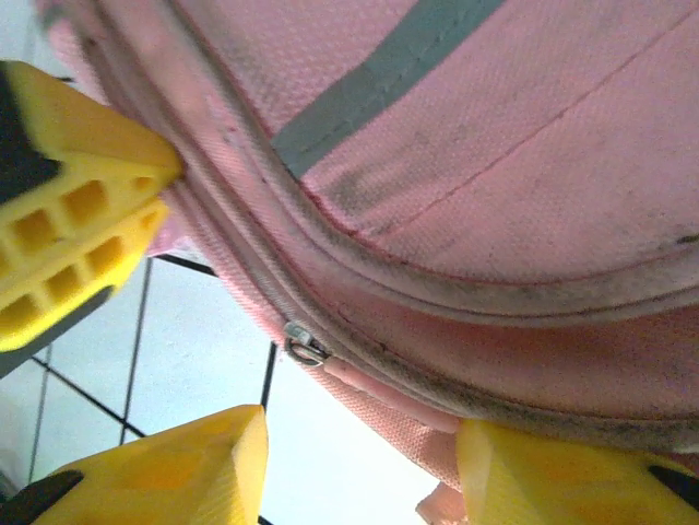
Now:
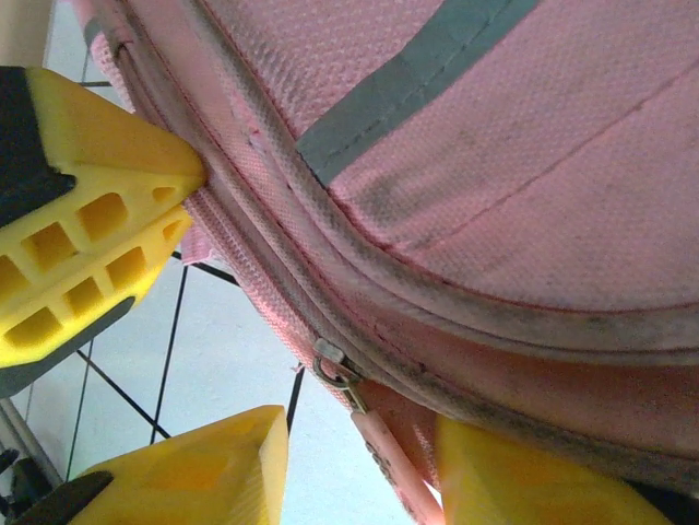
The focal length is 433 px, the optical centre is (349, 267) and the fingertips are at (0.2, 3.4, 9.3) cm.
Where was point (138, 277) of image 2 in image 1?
[116, 266]
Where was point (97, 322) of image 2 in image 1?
[76, 310]
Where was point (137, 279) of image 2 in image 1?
[115, 268]
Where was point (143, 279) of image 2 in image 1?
[121, 269]
